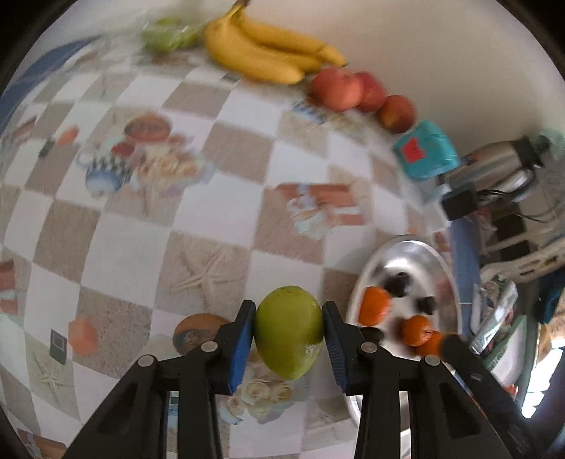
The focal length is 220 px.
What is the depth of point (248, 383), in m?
0.14
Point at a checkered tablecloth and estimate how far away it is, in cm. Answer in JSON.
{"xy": [212, 219], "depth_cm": 16.4}
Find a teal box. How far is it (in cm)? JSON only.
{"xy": [426, 150], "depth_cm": 26.0}
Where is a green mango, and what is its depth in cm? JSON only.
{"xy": [289, 332], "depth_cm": 10.2}
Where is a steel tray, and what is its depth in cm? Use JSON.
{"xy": [406, 247], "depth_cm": 21.4}
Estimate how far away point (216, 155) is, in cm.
17.8
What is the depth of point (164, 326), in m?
0.13
